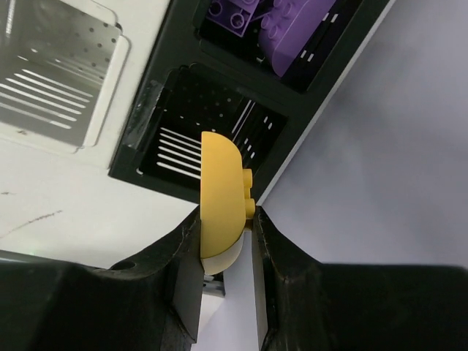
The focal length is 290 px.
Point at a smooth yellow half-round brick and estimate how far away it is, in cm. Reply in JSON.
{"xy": [221, 197], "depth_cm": 12.8}
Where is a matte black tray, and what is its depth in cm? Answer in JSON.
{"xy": [240, 62], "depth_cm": 16.3}
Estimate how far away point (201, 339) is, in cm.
50.6
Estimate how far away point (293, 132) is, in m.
0.194
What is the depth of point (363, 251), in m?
0.264
